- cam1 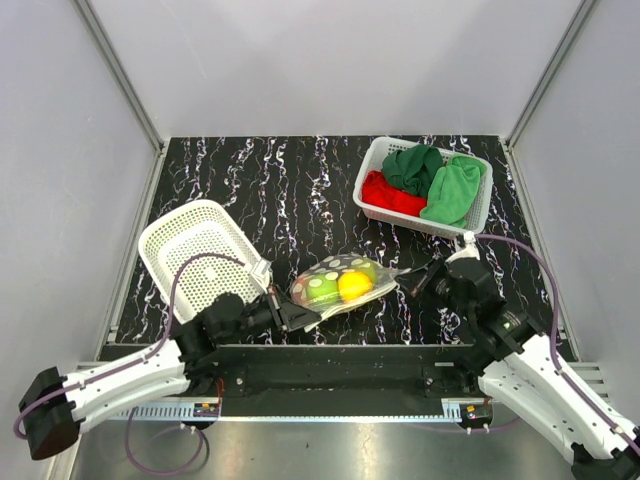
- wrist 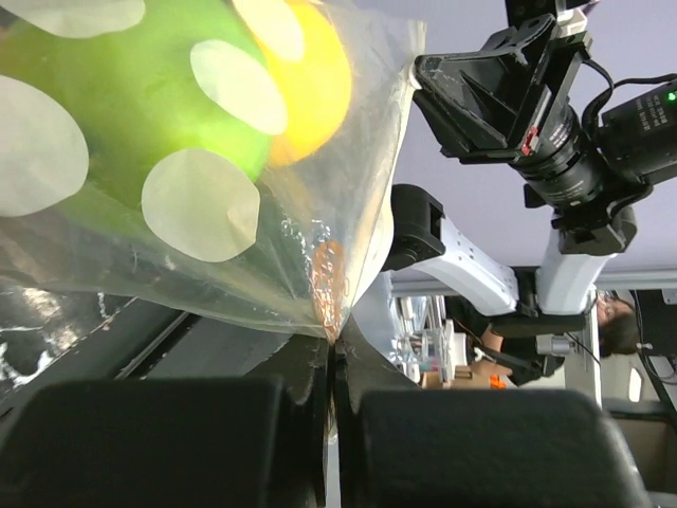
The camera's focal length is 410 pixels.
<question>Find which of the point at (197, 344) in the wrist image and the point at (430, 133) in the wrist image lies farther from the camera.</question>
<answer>the point at (430, 133) in the wrist image</answer>
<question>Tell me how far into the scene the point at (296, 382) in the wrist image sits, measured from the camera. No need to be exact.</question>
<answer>about 8 cm</answer>
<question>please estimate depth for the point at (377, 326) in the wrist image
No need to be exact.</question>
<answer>about 75 cm</answer>
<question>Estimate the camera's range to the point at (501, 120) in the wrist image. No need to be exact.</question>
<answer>about 27 cm</answer>
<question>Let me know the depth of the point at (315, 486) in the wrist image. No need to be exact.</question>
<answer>about 7 cm</answer>
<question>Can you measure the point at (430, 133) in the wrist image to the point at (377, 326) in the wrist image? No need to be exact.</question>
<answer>about 36 cm</answer>
